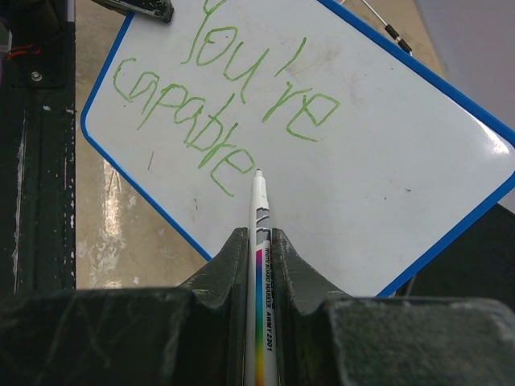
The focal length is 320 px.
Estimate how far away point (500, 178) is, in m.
0.189
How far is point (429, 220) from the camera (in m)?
0.206
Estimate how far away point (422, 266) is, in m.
0.210
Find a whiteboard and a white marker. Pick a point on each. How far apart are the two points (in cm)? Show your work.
Whiteboard: at (380, 161), depth: about 21.3 cm
White marker: at (260, 283), depth: about 10.6 cm
Difference in the image plane: about 9.6 cm
Depth difference = 21.3 - 10.6 = 10.7 cm
Straight-line distance = sqrt(difference in the image plane^2 + depth difference^2) = sqrt(9.6^2 + 10.7^2) = 14.4 cm
